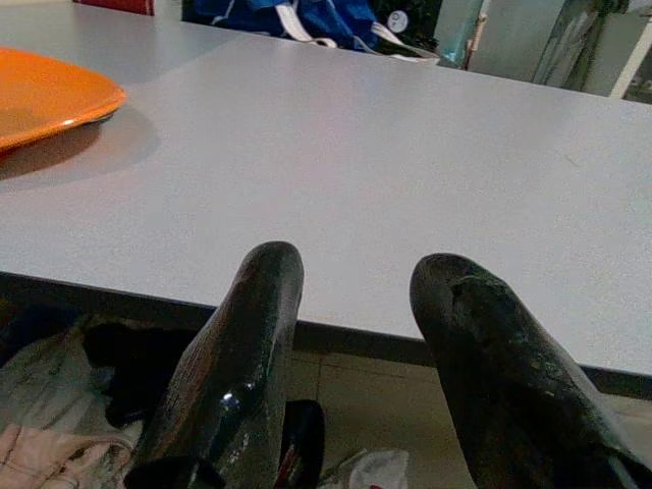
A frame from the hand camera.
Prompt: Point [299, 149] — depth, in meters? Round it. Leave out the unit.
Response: 0.31

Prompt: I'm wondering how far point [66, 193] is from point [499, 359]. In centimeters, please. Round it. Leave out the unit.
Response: 23

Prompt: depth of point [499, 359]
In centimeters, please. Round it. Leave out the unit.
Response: 6

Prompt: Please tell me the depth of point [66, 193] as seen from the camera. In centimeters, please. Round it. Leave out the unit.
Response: 22

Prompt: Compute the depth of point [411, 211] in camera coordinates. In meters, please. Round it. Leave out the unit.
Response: 0.26

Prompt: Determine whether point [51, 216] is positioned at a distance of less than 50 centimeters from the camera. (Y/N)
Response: Y

